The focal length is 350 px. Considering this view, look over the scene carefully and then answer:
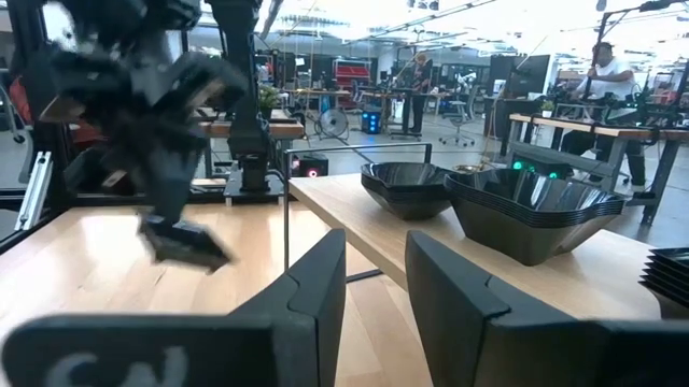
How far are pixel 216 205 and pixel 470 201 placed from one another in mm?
649

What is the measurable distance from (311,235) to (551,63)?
3323 mm

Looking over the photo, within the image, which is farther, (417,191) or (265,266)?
(265,266)

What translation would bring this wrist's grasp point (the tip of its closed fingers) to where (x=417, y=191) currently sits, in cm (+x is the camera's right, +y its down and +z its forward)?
(4.6, -1.8, 16.8)

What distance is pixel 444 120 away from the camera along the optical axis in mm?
4536

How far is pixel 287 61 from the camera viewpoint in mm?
4235

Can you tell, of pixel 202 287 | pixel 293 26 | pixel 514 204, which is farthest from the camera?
pixel 293 26

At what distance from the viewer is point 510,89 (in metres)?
3.295

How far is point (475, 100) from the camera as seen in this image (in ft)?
14.572

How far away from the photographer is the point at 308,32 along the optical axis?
421.3cm

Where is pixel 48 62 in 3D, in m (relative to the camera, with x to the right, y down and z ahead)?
(-0.212, -0.092, 0.249)

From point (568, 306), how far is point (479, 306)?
0.168 meters

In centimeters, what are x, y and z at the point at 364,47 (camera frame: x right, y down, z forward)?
(23.6, -177.8, 434.0)

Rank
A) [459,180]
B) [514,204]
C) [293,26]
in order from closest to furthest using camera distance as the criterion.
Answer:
[514,204], [459,180], [293,26]

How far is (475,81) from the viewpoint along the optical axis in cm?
439.4

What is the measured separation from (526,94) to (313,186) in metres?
3.429

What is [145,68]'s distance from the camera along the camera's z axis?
0.278m

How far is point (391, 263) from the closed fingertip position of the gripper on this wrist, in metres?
0.134

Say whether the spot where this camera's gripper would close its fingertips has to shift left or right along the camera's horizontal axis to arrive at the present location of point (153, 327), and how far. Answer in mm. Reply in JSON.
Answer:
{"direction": "left", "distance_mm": 30}

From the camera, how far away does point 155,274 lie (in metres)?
0.509

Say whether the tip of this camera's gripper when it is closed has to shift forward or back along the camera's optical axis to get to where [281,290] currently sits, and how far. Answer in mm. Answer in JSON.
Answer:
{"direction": "back", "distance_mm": 42}

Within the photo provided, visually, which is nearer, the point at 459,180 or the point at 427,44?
the point at 459,180

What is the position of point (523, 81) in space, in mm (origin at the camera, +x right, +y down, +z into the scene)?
(1649, -1021, 3233)

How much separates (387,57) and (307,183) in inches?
171.13

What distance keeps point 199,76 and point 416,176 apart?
0.207m

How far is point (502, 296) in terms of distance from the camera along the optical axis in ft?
0.217

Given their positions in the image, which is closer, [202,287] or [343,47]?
[202,287]
